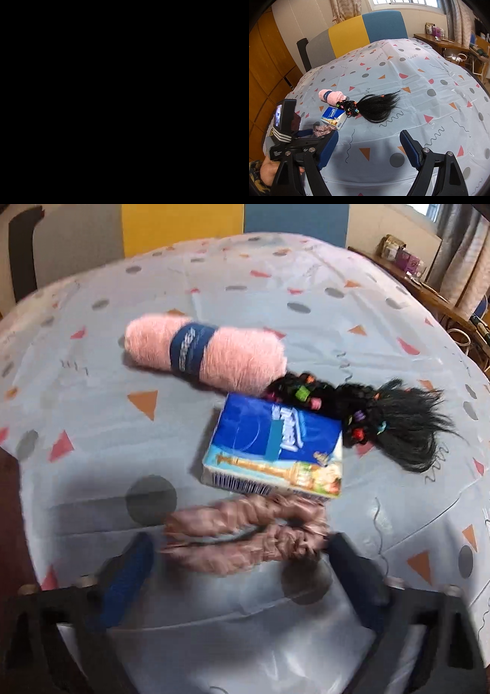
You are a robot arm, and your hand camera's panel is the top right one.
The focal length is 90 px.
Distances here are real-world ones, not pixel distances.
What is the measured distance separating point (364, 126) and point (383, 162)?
0.101m

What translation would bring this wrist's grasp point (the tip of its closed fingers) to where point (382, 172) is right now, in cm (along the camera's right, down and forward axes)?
(2.6, 9.5, 1.7)

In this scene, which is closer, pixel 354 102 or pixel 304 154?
pixel 304 154

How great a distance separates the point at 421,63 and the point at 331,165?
1.548ft

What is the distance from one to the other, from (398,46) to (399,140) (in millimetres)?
487

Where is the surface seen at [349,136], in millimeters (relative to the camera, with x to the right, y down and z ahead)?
(-49, 78, 221)

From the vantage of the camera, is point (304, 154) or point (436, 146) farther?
point (436, 146)

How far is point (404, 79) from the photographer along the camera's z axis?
0.295 meters

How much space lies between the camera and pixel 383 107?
22.8 cm

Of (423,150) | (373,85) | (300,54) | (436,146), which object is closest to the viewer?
(423,150)

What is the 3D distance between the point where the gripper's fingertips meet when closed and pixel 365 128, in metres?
0.099

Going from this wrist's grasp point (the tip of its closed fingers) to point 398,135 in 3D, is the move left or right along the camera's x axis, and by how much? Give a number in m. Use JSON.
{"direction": "right", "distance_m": 0.066}

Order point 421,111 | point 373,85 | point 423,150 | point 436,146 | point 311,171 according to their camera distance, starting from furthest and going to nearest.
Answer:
point 373,85 > point 421,111 > point 436,146 > point 423,150 > point 311,171

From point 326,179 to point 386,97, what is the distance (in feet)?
0.858

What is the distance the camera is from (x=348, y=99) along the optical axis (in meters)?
0.309

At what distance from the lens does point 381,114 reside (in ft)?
0.751

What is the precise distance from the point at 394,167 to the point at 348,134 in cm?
13.6

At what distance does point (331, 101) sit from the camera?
287 millimetres

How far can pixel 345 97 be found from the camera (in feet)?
0.997

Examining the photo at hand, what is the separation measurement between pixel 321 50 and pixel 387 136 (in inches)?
41.49

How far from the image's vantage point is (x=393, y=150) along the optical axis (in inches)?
6.78

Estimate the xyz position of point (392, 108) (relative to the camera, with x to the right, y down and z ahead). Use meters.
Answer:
(0.063, 0.008, 0.240)

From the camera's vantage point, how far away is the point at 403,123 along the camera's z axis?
20.5 cm

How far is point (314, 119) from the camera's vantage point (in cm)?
29.0

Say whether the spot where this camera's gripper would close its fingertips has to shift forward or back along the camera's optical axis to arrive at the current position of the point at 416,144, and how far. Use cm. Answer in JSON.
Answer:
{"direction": "back", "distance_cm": 5.0}

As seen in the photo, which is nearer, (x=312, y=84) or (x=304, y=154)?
(x=304, y=154)

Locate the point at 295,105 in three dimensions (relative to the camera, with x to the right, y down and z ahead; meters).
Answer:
(-0.135, 0.000, 0.130)
